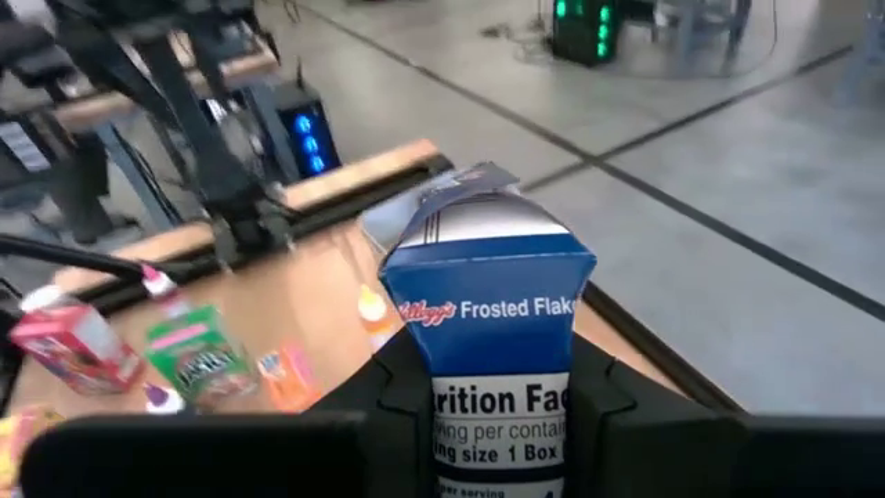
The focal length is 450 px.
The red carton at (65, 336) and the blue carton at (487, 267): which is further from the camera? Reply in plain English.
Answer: Measured from the camera, the farther of the red carton at (65, 336) and the blue carton at (487, 267) is the red carton.
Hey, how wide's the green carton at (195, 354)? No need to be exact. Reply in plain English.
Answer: A gripper closing on the green carton at (195, 354) needs an opening of about 77 millimetres.
